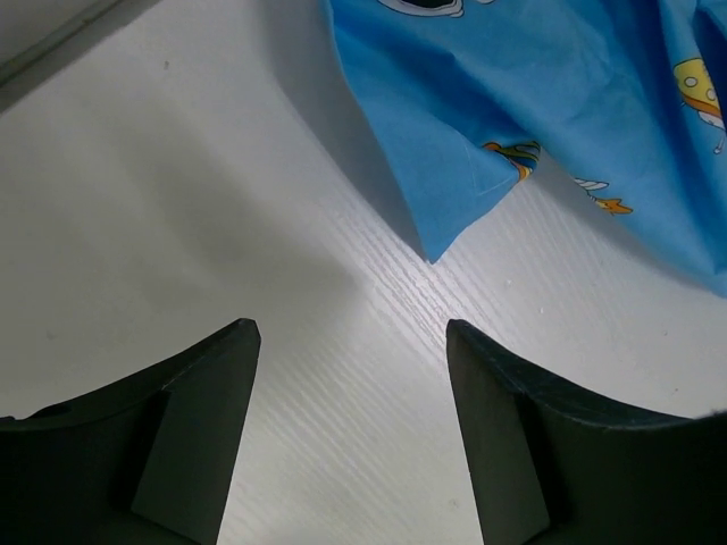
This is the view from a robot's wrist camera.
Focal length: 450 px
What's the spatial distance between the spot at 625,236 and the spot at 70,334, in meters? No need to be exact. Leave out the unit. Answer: 0.25
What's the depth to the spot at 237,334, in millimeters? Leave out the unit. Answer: 127
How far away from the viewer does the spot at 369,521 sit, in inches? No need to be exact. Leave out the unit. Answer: 8
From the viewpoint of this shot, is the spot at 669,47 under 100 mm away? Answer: No.
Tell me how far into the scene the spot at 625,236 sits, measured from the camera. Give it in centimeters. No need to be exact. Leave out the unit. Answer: 23
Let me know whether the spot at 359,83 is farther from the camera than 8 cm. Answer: Yes.
